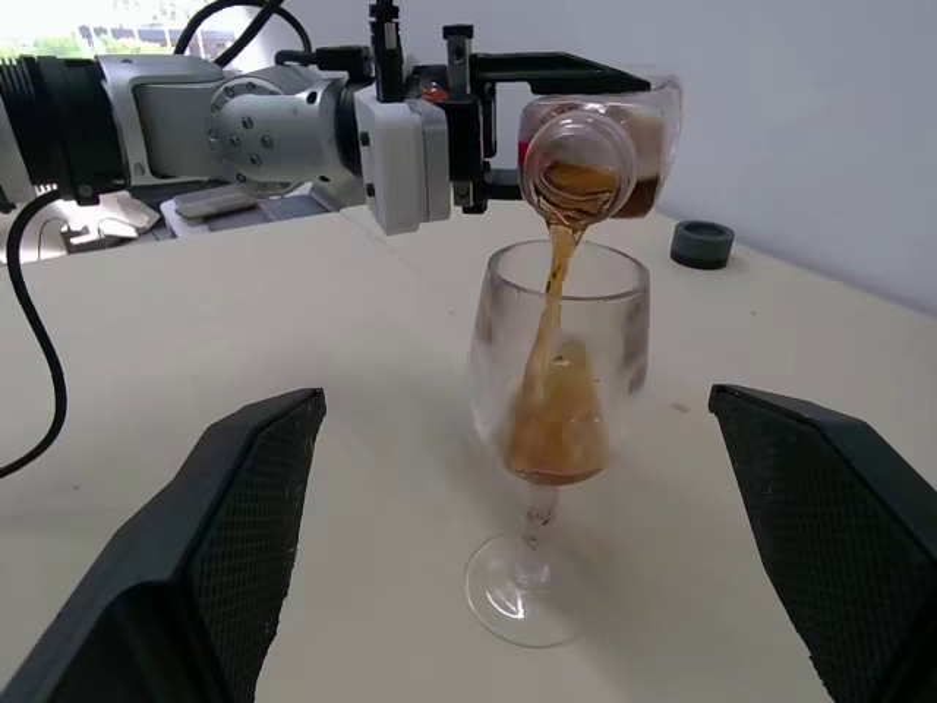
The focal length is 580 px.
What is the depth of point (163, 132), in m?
0.27
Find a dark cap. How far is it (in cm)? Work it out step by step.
Position in the image: (703, 242)
Opposite edges: (672, 239), (729, 250)
Size in the image = √((729 − 672)² + (250 − 239)²) = 58 px
Real size ≈ 6.1 cm
Depth = focal length × real size ÷ size in the image = 580 × 6.1 ÷ 58 = 61.0 cm
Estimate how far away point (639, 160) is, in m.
0.20
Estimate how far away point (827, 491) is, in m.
0.07
